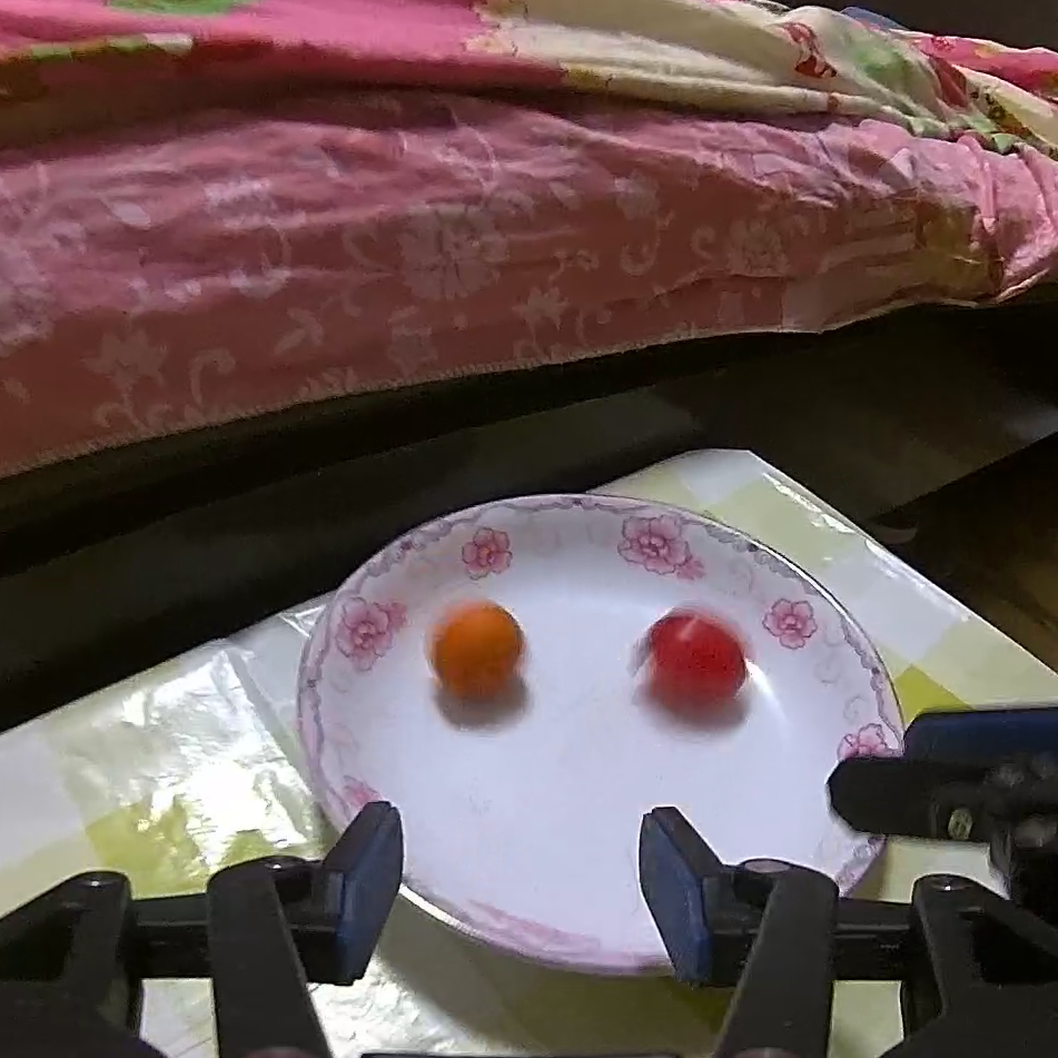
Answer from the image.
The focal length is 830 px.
<question>Can I get the width of the small orange?
[A] 30 mm [B] 16 mm [C] 58 mm [D] 112 mm</question>
<answer>A</answer>
<question>camera to the small orange distance pls
[A] 439 mm [B] 261 mm</question>
<answer>B</answer>
<question>20 mm of clearance, enough for the red tomato?
[A] No [B] Yes</question>
<answer>A</answer>
<question>Compute the depth of the red tomato in camera coordinates.
[A] 265 mm [B] 128 mm</question>
<answer>A</answer>
<question>Tell me the distance from the camera to the white floral plate.
[A] 474 mm [B] 246 mm</question>
<answer>B</answer>
